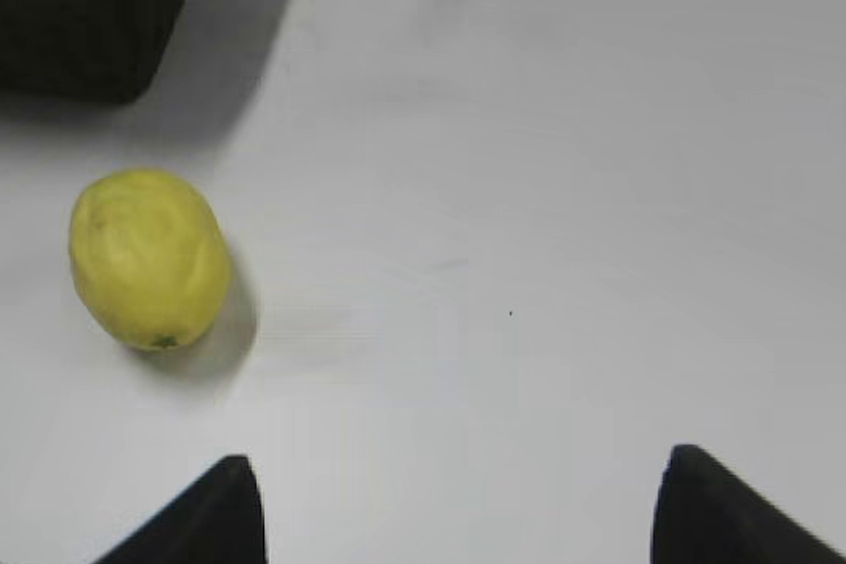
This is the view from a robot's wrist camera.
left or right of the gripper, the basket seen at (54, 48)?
Left
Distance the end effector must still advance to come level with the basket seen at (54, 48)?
33.1 cm
